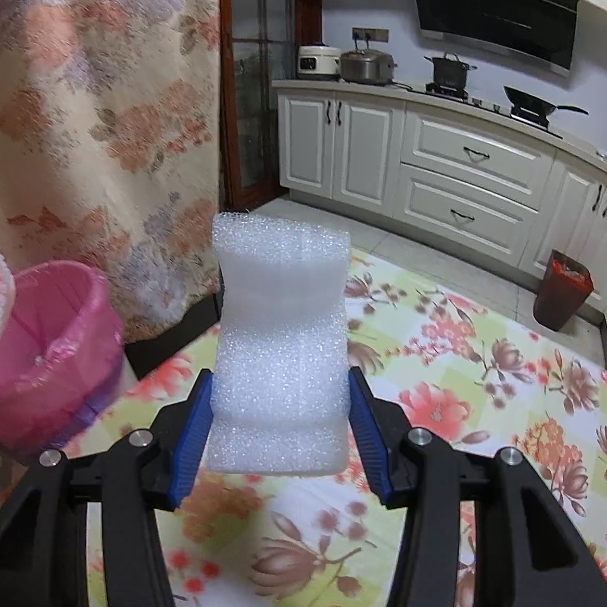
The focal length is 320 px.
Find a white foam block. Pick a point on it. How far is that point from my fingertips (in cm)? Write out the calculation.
Where the fingertips would meet: at (283, 386), depth ≈ 12.9 cm
White foam block: at (280, 377), depth ≈ 11.3 cm
Forward = object depth − fingertip depth = 11.3 − 12.9 = -1.6 cm
Right of the fingertips ≈ -0.1 cm
Down from the fingertips ≈ -0.8 cm
Total distance = √(forward² + right² + down²) = √((-1.6)² + (-0.1)² + (-0.8)²) = 1.8 cm
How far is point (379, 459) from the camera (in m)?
0.074
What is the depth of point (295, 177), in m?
1.865
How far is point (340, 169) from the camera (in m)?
1.645
